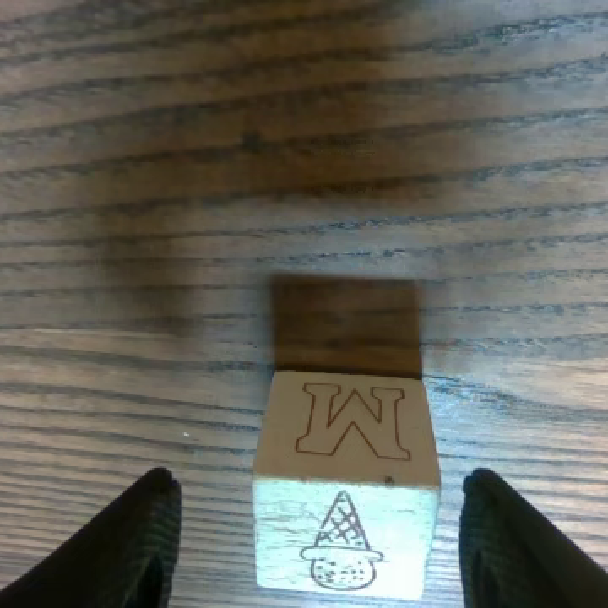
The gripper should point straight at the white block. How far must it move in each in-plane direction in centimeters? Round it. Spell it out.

Right by one centimetre, up by one centimetre

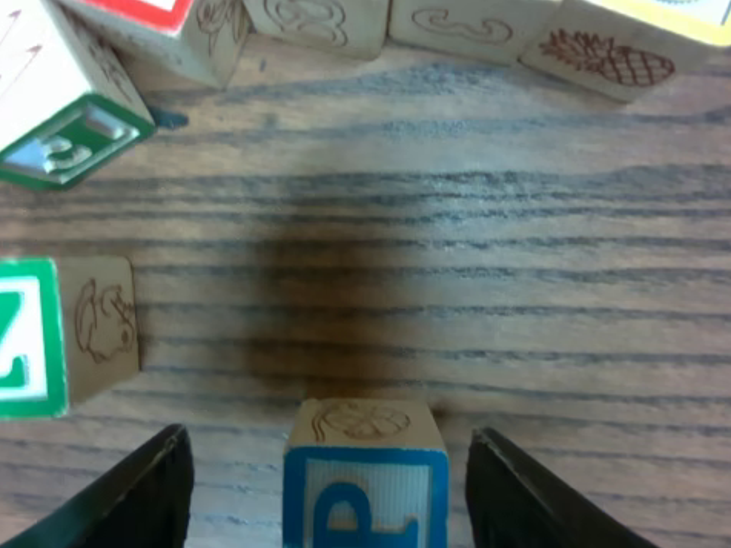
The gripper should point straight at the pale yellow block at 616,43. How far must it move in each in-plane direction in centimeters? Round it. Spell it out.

Right by five centimetres, up by seven centimetres

